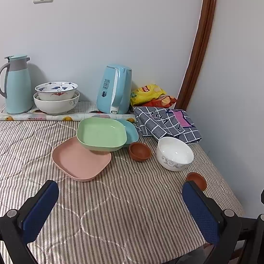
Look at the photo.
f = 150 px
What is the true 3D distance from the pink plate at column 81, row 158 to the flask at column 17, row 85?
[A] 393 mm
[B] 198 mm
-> A
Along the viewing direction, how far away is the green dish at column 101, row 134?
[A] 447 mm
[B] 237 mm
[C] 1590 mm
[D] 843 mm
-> A
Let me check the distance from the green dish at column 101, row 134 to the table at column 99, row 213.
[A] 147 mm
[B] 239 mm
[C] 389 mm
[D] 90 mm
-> B
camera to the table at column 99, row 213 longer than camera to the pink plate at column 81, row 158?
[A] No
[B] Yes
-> A
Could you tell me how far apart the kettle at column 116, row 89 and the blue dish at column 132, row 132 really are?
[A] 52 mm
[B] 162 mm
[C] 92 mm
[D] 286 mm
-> B
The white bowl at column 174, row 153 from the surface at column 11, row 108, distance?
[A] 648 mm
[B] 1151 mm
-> A
